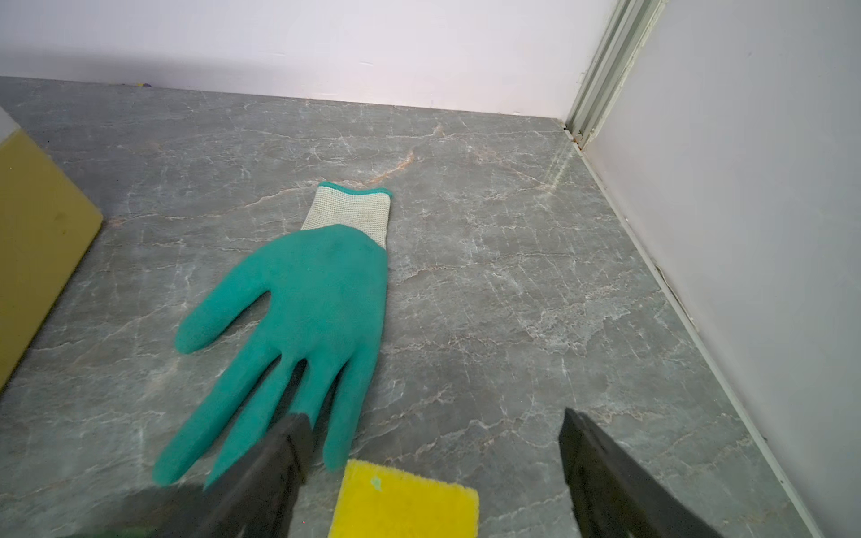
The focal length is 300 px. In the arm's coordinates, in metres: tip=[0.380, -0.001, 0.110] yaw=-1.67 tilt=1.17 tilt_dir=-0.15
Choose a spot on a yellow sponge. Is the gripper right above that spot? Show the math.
Yellow sponge: at (405, 500)
Where the gripper would land: (418, 472)
Gap right in the picture ≈ -0.006 m
Gap up in the picture ≈ -0.011 m
Picture right, in the arm's axes = (cos(yaw), sin(yaw)) = (cos(-1.67), sin(-1.67)) = (-0.099, -0.995)
Picture up, in the arm's axes = (-sin(yaw), cos(yaw)) = (0.995, -0.099)
Move = gap right × picture right + gap up × picture up = -0.006 × (-0.099, -0.995) + (-0.011) × (0.995, -0.099) = (-0.010, 0.007) m
New position = tip + move = (0.380, -0.001) + (-0.010, 0.007) = (0.370, 0.006) m
Distance to move = √((-0.010)² + 0.007²) = 0.012 m
Lined up (within 0.02 m)? 0.012 < 0.02, so yes
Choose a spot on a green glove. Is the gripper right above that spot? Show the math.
Green glove: at (316, 316)
Where the gripper would land: (418, 472)
Gap right in the picture ≈ -0.067 m
Gap up in the picture ≈ 0.076 m
Picture right, in the arm's axes = (cos(yaw), sin(yaw)) = (cos(-1.67), sin(-1.67)) = (-0.099, -0.995)
Picture up, in the arm's axes = (-sin(yaw), cos(yaw)) = (0.995, -0.099)
Move = gap right × picture right + gap up × picture up = -0.067 × (-0.099, -0.995) + 0.076 × (0.995, -0.099) = (0.082, 0.059) m
New position = tip + move = (0.380, -0.001) + (0.082, 0.059) = (0.462, 0.058) m
Distance to move = √(0.082² + 0.059²) = 0.101 m
Lined up (within 0.02 m)? 0.101 ≥ 0.02, so no
